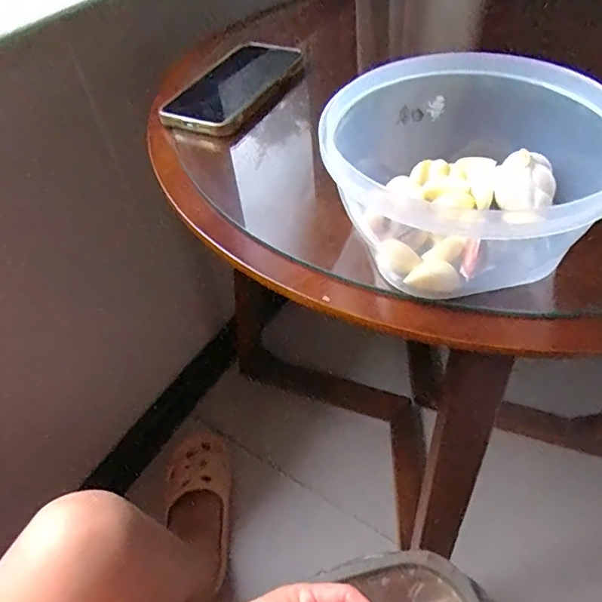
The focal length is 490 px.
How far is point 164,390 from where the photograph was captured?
0.882 metres

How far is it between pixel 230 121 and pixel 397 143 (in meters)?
0.149

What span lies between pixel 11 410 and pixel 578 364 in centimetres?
82.9

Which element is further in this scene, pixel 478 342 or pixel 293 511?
pixel 293 511

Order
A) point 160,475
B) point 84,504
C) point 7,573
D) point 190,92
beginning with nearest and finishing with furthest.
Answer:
point 7,573 → point 84,504 → point 190,92 → point 160,475

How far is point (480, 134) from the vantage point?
13.65 inches

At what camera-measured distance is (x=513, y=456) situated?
32.27 inches

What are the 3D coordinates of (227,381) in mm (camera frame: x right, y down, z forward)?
(-144, 157, 966)

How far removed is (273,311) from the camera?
97.7cm

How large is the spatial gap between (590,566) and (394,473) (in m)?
0.306

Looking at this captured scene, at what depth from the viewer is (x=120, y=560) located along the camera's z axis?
349 millimetres

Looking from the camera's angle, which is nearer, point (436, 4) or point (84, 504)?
point (84, 504)

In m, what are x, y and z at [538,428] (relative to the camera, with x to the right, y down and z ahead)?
(0.394, 0.212, 0.822)

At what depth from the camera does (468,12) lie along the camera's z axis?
762mm

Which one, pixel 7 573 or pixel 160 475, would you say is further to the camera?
pixel 160 475

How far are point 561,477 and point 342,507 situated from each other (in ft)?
1.175

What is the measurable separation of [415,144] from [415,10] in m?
0.586

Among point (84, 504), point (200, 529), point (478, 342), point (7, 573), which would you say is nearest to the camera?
point (478, 342)

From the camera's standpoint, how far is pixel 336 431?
34.81 inches

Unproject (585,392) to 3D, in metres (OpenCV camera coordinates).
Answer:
(0.452, 0.146, 0.786)

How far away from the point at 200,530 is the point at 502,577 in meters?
0.452

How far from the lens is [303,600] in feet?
1.046

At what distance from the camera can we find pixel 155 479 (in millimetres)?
816
